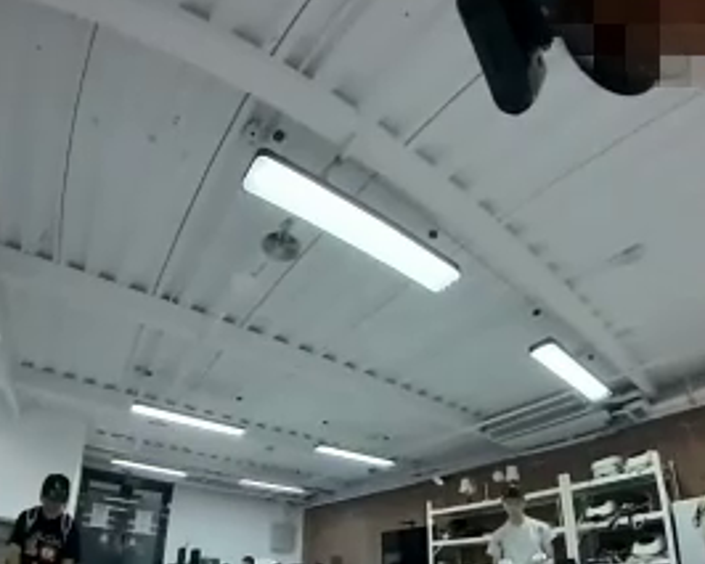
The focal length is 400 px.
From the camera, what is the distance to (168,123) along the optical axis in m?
1.998

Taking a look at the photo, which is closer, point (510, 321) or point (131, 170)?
point (131, 170)

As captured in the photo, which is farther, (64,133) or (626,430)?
(626,430)

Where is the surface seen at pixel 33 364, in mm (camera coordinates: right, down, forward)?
(-3556, 657, 3759)

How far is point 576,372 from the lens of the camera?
117.67 inches

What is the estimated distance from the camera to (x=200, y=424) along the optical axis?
3.890 meters

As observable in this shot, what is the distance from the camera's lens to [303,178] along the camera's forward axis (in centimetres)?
181.4

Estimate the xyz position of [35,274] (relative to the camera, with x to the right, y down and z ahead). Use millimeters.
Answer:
(-2278, -211, 2579)

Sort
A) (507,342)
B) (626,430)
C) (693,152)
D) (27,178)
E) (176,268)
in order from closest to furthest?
(693,152) < (27,178) < (176,268) < (507,342) < (626,430)

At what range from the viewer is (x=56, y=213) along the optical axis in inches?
93.08

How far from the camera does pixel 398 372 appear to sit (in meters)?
3.753

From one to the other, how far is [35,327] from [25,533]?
203.8cm

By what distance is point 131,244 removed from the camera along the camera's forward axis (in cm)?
260.3

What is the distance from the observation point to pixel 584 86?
5.786 ft

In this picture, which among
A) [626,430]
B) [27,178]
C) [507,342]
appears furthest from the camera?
[626,430]

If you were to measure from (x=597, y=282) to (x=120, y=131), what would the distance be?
10.153 feet

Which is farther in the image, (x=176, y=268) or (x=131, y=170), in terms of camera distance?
(x=176, y=268)

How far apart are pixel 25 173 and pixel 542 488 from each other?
5556 millimetres

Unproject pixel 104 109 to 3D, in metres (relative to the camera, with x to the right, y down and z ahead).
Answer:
(-1.211, -0.939, 1.912)

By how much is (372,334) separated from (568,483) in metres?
2.697

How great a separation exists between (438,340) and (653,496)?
2667 millimetres

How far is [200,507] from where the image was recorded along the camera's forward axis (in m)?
4.465

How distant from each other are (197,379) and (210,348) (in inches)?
27.95
